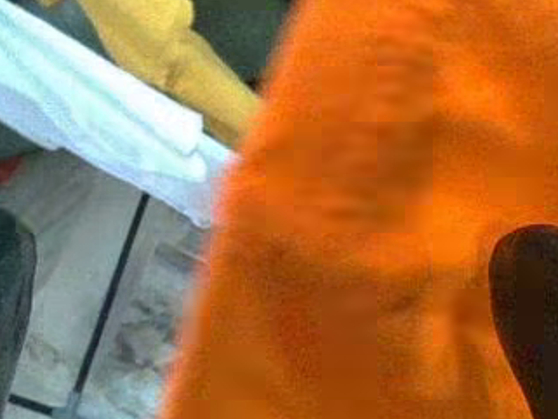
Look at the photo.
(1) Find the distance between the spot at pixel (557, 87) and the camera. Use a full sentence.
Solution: Looking through the camera, the spot at pixel (557, 87) is about 99 millimeters away.
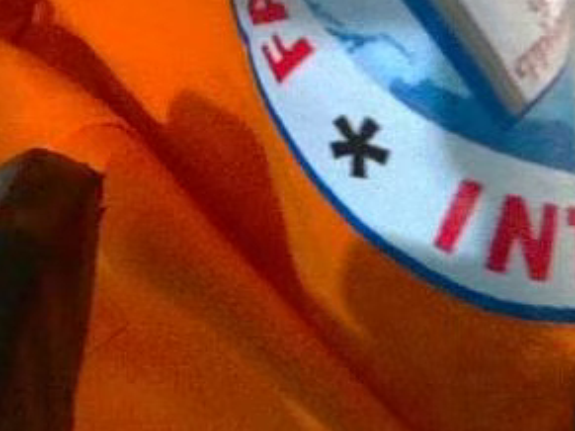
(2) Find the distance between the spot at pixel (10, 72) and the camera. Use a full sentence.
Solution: Looking through the camera, the spot at pixel (10, 72) is about 125 millimeters away.
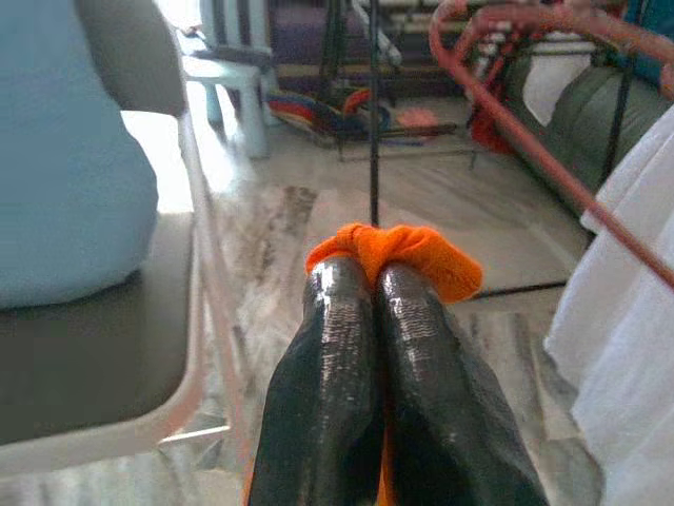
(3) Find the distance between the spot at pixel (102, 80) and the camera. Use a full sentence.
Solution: Looking through the camera, the spot at pixel (102, 80) is about 471 millimeters away.
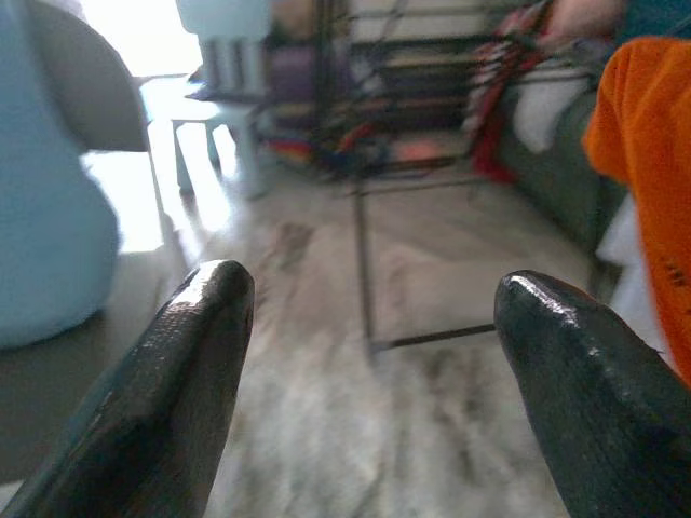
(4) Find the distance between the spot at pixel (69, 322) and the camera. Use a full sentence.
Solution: Looking through the camera, the spot at pixel (69, 322) is about 495 millimeters away.
